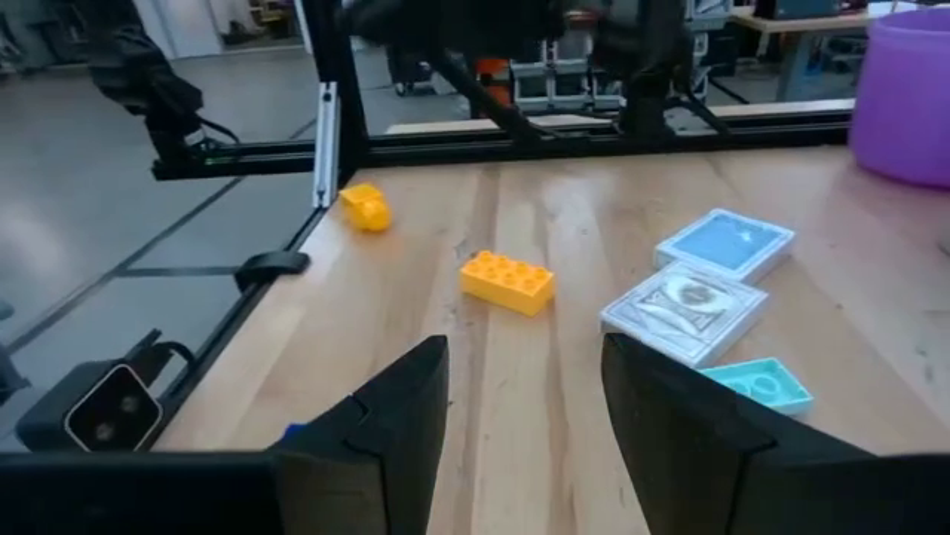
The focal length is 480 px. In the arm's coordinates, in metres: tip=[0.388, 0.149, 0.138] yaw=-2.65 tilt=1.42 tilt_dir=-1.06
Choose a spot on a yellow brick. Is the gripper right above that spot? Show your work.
Yellow brick: pixel (506, 280)
Spot straight below the gripper: below the image
Gap right in the image: about -0.004 m
Gap up in the image: about 0.205 m
Image right, in the arm's axes = (cos(yaw), sin(yaw)) = (cos(-2.65), sin(-2.65)) = (-0.882, -0.472)
Image up, in the arm's axes = (-sin(yaw), cos(yaw)) = (0.472, -0.882)
Move = gap right * image right + gap up * image up = -0.004 * (-0.882, -0.472) + 0.205 * (0.472, -0.882) = (0.100, -0.179) m
Target = tip + move = (0.388, 0.149) + (0.100, -0.179) = (0.488, -0.030) m
Length of the move = sqrt(0.100^2 + (-0.179)^2) = 0.205 m
Lined up (within 0.02 m)? 0.205 >= 0.02, so no
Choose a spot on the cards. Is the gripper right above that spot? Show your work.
Cards: pixel (686, 303)
Spot straight below the gripper: below the image
Gap right in the image: about 0.109 m
Gap up in the image: about 0.169 m
Image right, in the arm's axes = (cos(yaw), sin(yaw)) = (cos(-2.65), sin(-2.65)) = (-0.882, -0.472)
Image up, in the arm's axes = (-sin(yaw), cos(yaw)) = (0.472, -0.882)
Move = gap right * image right + gap up * image up = 0.109 * (-0.882, -0.472) + 0.169 * (0.472, -0.882) = (-0.016, -0.201) m
Target = tip + move = (0.388, 0.149) + (-0.016, -0.201) = (0.372, -0.052) m
Length of the move = sqrt((-0.016)^2 + (-0.201)^2) = 0.202 m
Lined up (within 0.02 m)? 0.202 >= 0.02, so no
